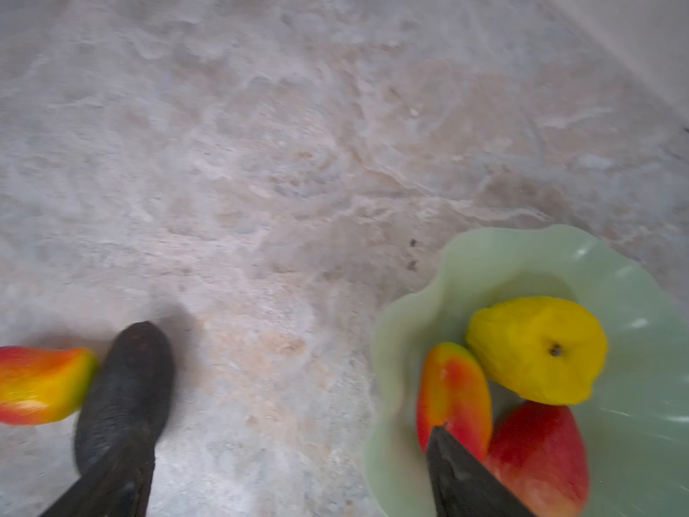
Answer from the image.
Prompt: Scanning the photo from its right edge to its left, does the centre come before or after the lumpy yellow fruit at <536, 340>?
Response: after

Prompt: Counting pixel columns from the left edge, does the lumpy yellow fruit at <536, 340> come before the middle column?
Response: no

